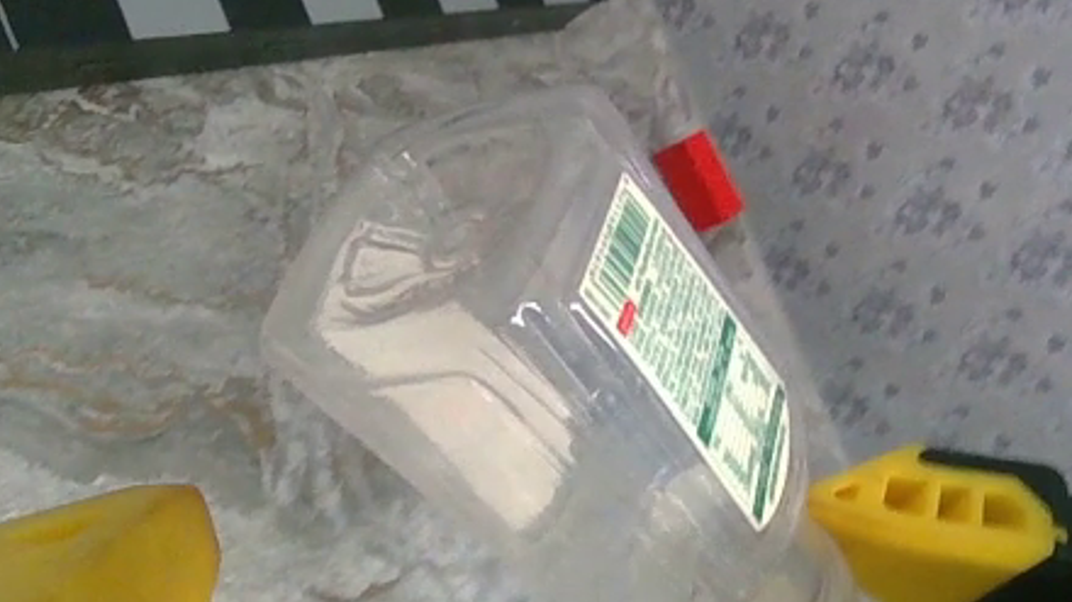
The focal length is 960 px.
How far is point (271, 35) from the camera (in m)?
0.401
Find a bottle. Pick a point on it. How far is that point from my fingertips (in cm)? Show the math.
Where the fingertips would meet: pixel (658, 534), depth ≈ 9.3 cm
Bottle: pixel (537, 344), depth ≈ 14.7 cm
Forward = object depth - fingertip depth = 14.7 - 9.3 = 5.4 cm
Right of the fingertips ≈ -1.8 cm
Down from the fingertips ≈ -0.9 cm
Straight-line distance = √(forward² + right² + down²) = √(5.4² + (-1.8)² + (-0.9)²) = 5.8 cm
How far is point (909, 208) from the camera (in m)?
0.702
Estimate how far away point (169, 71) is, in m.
0.390
